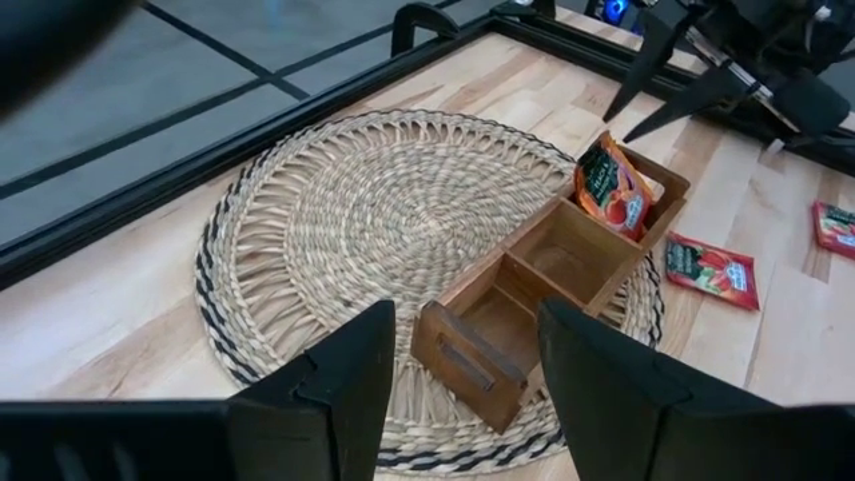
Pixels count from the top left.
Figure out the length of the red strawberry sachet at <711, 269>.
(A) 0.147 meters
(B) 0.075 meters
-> (B)
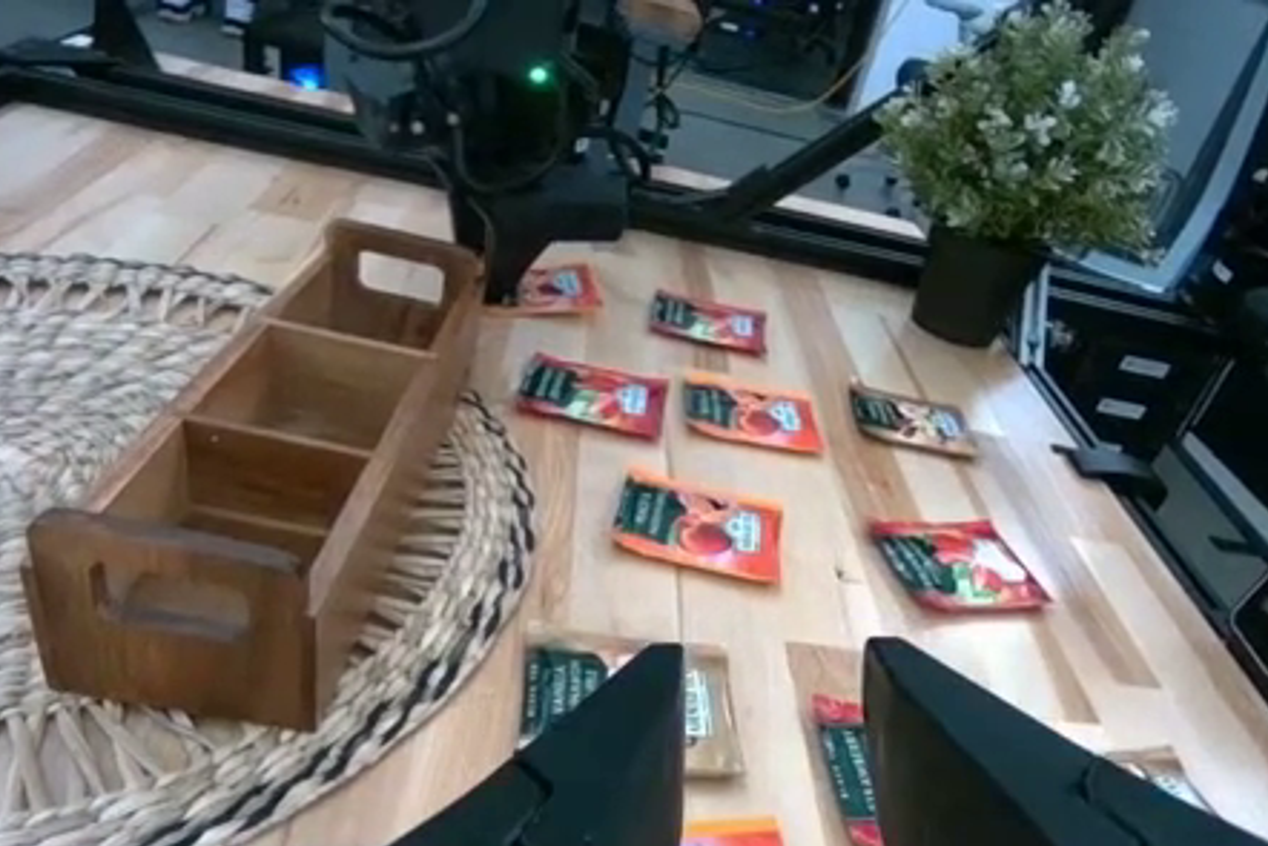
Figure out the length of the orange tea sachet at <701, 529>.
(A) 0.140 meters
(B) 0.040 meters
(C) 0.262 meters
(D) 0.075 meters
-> (D)
